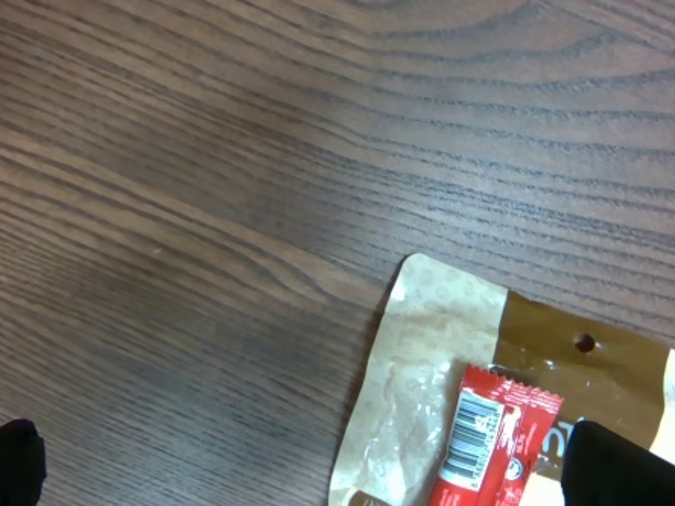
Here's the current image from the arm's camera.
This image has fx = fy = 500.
(1) Which half of the photo could be discarded by mistake without losing the red wrapper at x=505, y=412, left or right?
Solution: left
(2) What sign is the red wrapper at x=505, y=412's horizontal offset from centre if rightward counts as positive, positive or negative?
Solution: positive
